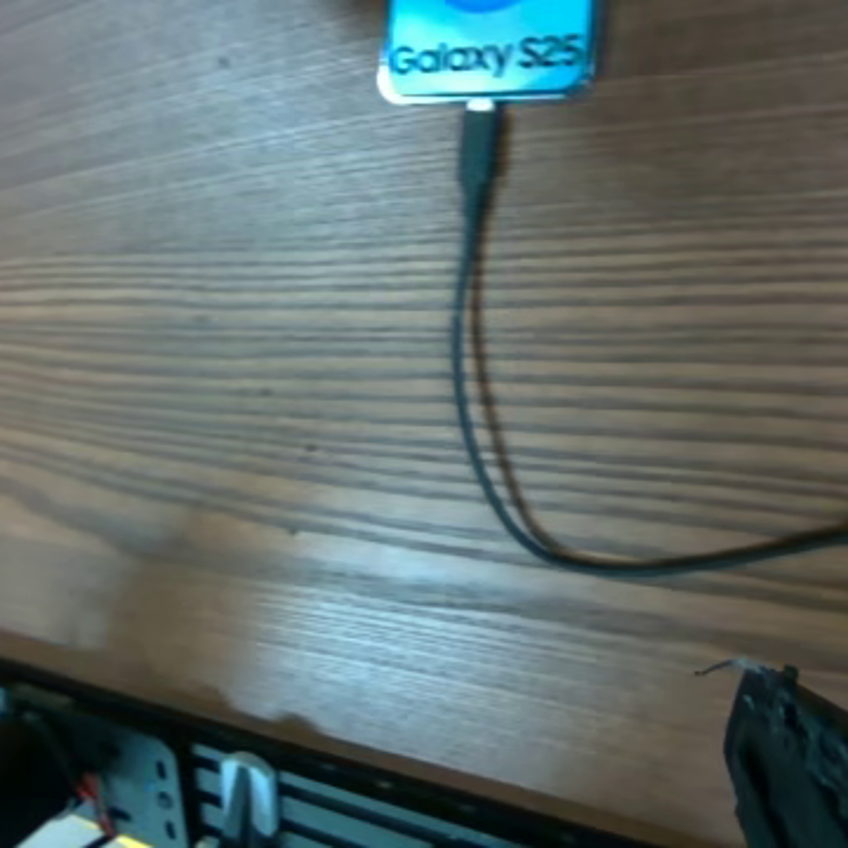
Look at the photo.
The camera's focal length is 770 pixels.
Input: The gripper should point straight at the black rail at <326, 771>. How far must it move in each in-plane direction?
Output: left by 1.7 centimetres, down by 21.0 centimetres
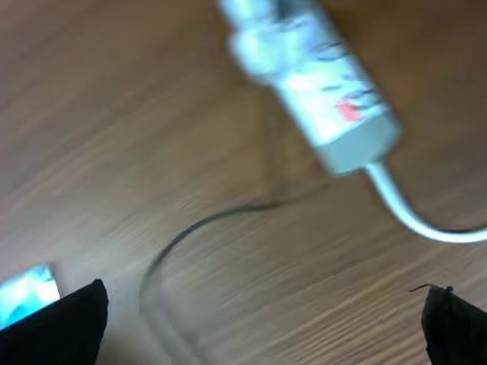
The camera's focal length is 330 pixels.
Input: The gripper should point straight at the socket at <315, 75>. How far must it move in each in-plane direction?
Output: right by 4.2 centimetres, up by 3.6 centimetres
